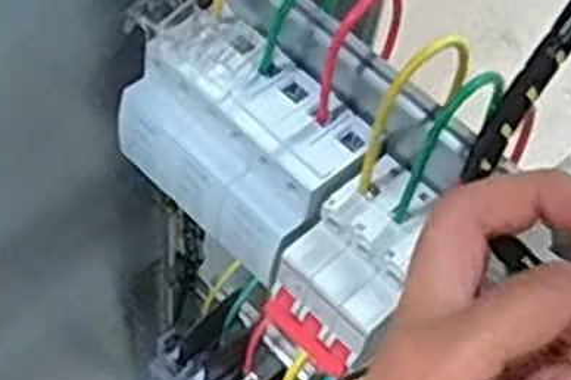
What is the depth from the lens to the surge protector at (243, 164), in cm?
47.1
